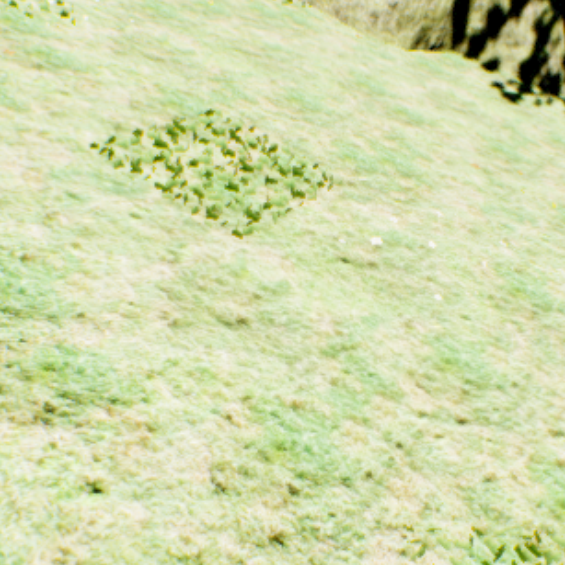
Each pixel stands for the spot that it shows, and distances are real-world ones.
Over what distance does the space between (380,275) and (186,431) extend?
2190mm

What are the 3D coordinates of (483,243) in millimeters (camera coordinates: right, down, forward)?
(1928, -357, 5517)

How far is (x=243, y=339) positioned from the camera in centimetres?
380

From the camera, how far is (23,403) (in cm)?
310

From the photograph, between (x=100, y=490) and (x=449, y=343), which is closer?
(x=100, y=490)

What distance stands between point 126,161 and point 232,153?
95cm

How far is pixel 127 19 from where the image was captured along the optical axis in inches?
292

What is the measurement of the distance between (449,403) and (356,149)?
3.40 metres

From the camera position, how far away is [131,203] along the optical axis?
15.3 ft

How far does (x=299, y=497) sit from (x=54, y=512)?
3.78ft

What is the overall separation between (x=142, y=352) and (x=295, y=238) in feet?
5.77

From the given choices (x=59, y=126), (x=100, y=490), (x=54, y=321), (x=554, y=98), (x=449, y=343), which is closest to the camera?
(x=100, y=490)

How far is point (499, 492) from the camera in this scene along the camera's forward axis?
10.8 ft

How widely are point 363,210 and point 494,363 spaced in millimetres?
1934

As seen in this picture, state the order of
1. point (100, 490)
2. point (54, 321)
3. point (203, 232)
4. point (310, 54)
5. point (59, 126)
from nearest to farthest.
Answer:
1. point (100, 490)
2. point (54, 321)
3. point (203, 232)
4. point (59, 126)
5. point (310, 54)

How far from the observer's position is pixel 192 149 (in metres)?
5.49

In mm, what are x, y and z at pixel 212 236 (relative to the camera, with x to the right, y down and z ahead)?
(-505, -325, 4572)

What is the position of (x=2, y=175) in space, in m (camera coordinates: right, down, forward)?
(-1.96, -0.73, 4.53)

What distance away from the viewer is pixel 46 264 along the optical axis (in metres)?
3.93

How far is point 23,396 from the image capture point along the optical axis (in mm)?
3130

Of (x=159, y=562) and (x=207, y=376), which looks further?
(x=207, y=376)

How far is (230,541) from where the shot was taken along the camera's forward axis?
2736 millimetres

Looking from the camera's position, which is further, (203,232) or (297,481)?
(203,232)
